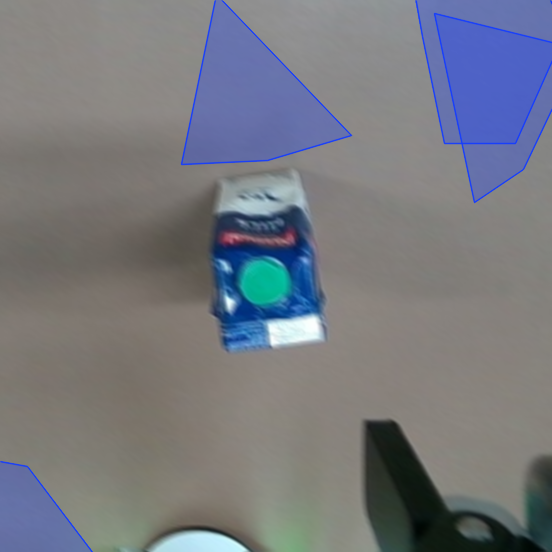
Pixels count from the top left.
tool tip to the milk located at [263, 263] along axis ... 28.2 cm
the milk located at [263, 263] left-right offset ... right 4.9 cm
